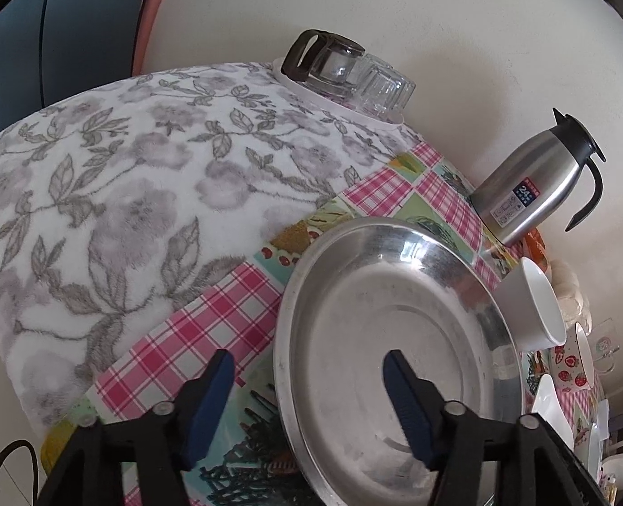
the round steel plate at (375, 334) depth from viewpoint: 18.3 cm
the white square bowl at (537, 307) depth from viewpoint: 20.2 cm
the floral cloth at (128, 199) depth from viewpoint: 16.6 cm
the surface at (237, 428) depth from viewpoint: 10.9 cm
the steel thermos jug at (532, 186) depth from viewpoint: 32.7 cm
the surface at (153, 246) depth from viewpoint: 15.6 cm
